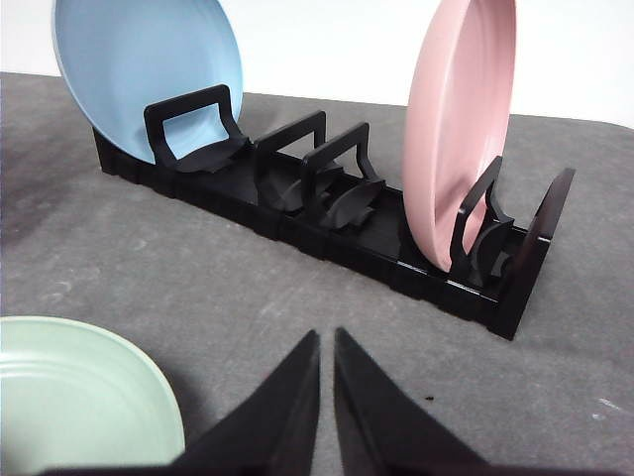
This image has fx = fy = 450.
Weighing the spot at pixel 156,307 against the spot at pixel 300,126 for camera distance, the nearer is the spot at pixel 156,307.
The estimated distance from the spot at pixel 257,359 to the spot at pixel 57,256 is 7.1 inches.
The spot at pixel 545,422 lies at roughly 9.5 inches from the camera.
